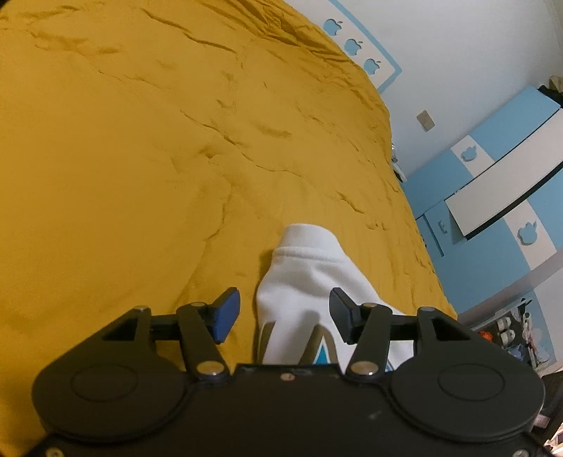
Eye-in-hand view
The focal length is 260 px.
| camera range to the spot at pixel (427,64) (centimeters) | 124.4 |
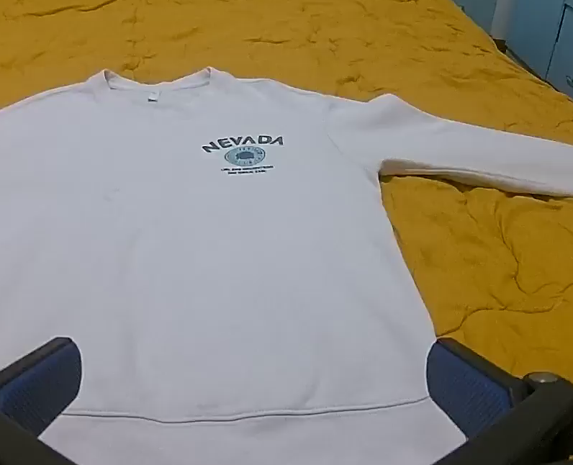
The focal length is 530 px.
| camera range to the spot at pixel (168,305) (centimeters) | 40.9 |
